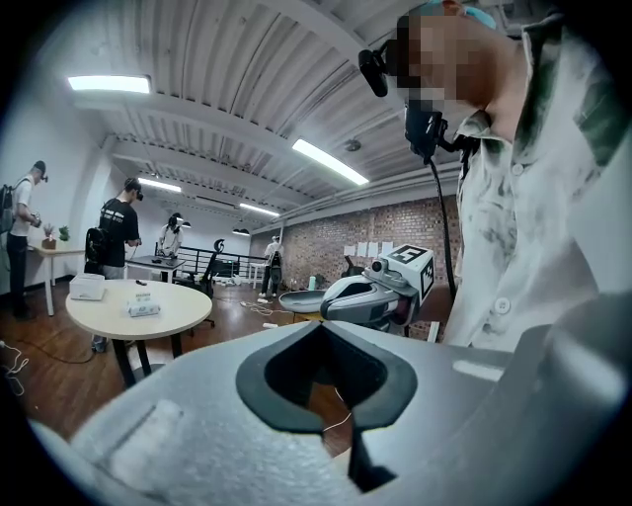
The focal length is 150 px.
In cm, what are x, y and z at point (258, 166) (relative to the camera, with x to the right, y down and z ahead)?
(-131.1, -183.2, 293.4)

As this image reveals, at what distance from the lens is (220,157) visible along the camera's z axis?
2.554 meters

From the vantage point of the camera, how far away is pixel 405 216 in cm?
238.0

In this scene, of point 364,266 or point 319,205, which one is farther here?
point 319,205

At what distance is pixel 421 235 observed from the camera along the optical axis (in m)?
2.133

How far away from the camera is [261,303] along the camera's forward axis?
127.26 inches

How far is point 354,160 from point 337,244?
1.929m

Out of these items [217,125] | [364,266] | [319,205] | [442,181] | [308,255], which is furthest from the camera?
[308,255]

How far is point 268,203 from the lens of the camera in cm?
522.5

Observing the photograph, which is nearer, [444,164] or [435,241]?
[444,164]

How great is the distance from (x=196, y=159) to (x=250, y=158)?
126.2 cm

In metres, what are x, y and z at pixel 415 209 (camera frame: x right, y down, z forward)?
(1.685, -0.688, 2.250)

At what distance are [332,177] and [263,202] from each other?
133.20 inches

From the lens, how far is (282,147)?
2.032 m

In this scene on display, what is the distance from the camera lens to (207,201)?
440.5cm

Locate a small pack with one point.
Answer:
(144, 308)

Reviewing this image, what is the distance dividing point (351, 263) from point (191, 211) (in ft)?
21.048

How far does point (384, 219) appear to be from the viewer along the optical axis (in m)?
2.704
